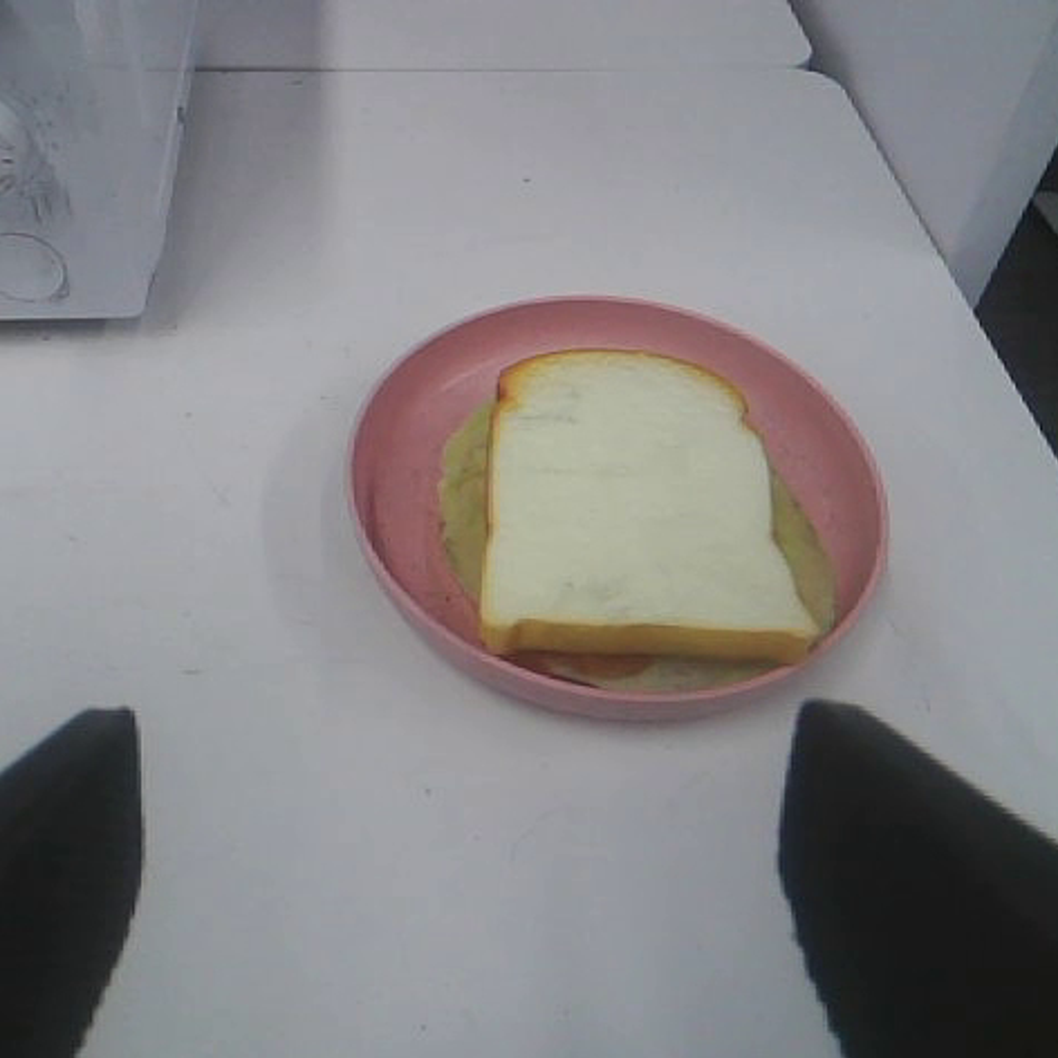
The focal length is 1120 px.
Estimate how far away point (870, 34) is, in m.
0.663
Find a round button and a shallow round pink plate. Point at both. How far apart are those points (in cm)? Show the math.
Round button: pixel (19, 263), depth ≈ 47.7 cm
Shallow round pink plate: pixel (422, 402), depth ≈ 48.1 cm
Gap across the image ≈ 18.0 cm
Depth gap = 48.1 − 47.7 = 0.4 cm
Total distance = √(gap across the image² + depth gap²) = √(18.0² + 0.4²) = 18.0 cm
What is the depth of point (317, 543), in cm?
44.8
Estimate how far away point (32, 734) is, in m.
0.390
